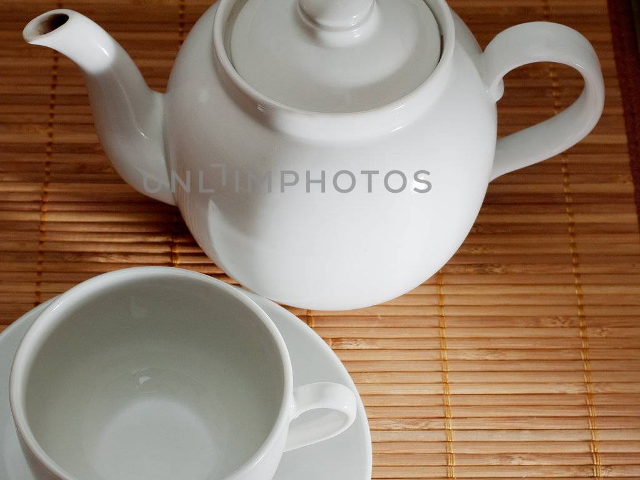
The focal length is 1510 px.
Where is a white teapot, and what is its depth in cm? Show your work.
Location: (324, 121)
Edges: (96, 121), (593, 126)
Apparent size = sqrt((593 - 96)^2 + (126 - 121)^2) = 497 px
Real size: about 17.8 cm
Distance from the camera = focal length * real size / apparent size = 1510 * 17.8 / 497 = 54.1 cm
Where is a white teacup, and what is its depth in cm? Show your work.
Location: (160, 405)
Edges: (9, 396), (352, 417)
Apparent size = sqrt((352 - 9)^2 + (417 - 396)^2) = 344 px
Real size: about 12.6 cm
Distance from the camera = focal length * real size / apparent size = 1510 * 12.6 / 344 = 55.3 cm
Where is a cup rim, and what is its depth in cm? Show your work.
Location: (94, 291)
Edges: (10, 370), (291, 388)
Apparent size = sqrt((291 - 10)^2 + (388 - 370)^2) = 282 px
Real size: about 9.6 cm
Distance from the camera = focal length * real size / apparent size = 1510 * 9.6 / 282 = 51.4 cm
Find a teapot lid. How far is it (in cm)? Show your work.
Location: (333, 36)
Edges: (225, 36), (439, 38)
Apparent size = sqrt((439 - 225)^2 + (38 - 36)^2) = 214 px
Real size: about 7.6 cm
Distance from the camera = focal length * real size / apparent size = 1510 * 7.6 / 214 = 53.6 cm
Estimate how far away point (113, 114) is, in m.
0.57
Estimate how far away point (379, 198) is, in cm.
53.1
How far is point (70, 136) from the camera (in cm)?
65.4
